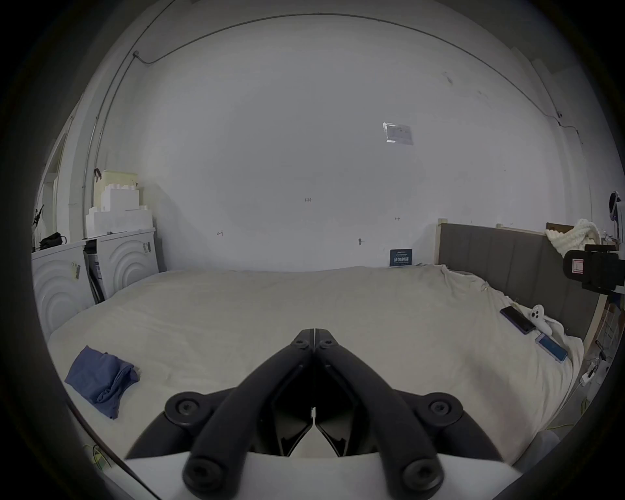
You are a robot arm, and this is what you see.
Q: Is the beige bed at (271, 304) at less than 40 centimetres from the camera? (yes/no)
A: no
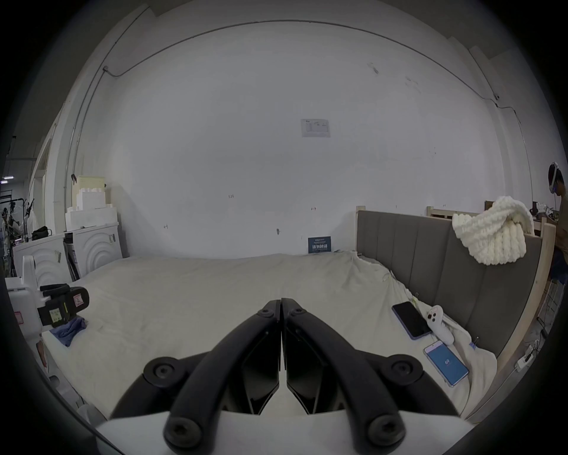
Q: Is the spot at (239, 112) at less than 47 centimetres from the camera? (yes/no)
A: no
